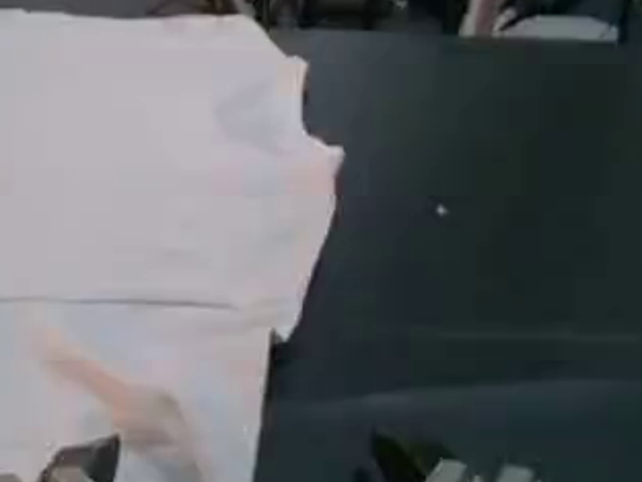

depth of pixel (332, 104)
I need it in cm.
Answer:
49.6 cm
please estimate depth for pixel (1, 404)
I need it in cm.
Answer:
22.3 cm
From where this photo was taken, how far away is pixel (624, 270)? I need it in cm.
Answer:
35.6 cm
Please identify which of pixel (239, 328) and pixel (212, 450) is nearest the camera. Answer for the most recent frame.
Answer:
pixel (212, 450)
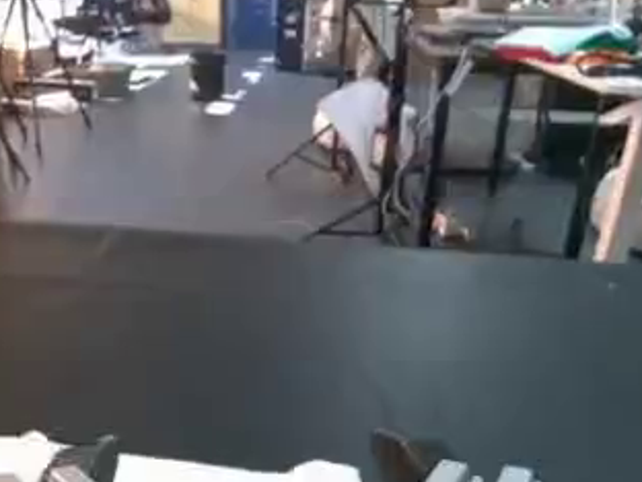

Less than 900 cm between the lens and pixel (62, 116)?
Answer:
yes
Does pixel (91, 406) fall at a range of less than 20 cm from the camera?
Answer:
no
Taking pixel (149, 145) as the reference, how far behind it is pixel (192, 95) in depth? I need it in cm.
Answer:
140.0 cm
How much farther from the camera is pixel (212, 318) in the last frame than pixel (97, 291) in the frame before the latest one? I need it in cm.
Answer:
18.9 cm
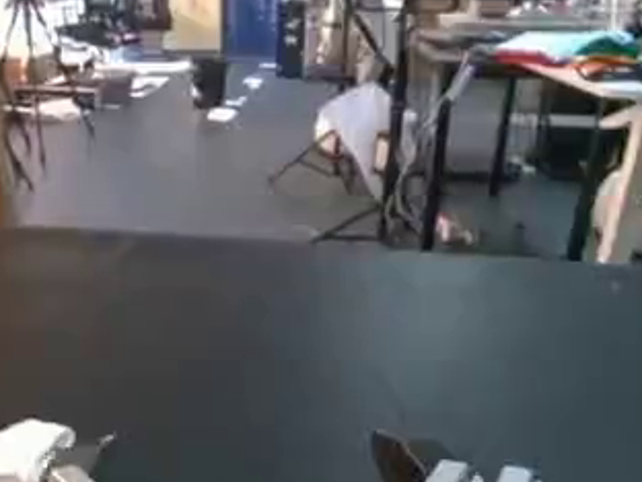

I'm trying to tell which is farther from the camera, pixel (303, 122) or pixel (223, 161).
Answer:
pixel (303, 122)
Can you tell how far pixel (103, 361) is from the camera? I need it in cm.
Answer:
42.5 cm
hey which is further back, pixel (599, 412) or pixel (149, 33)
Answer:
pixel (149, 33)
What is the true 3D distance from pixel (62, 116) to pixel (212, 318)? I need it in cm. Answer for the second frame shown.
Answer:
456.7 cm
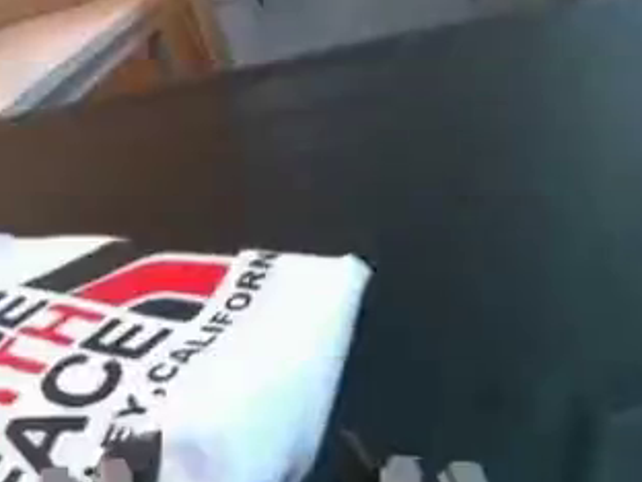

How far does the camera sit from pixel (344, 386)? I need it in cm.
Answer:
26.5 cm
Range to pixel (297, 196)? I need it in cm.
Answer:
40.4 cm
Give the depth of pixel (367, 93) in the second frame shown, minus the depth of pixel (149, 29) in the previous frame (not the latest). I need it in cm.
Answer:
-290.8 cm
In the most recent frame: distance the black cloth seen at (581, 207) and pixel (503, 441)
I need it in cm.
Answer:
14.1 cm
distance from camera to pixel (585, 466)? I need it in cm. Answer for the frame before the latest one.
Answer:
37.3 cm
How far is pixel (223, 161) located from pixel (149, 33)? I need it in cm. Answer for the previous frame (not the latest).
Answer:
320.6 cm
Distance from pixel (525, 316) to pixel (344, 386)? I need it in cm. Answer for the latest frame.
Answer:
7.6 cm
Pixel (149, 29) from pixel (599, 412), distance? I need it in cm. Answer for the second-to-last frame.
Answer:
662.6 cm
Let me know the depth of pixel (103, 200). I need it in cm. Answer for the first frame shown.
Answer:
34.8 cm
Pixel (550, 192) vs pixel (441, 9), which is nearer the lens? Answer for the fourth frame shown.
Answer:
pixel (550, 192)
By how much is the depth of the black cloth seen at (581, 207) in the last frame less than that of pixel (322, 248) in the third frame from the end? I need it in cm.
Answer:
27.2 cm
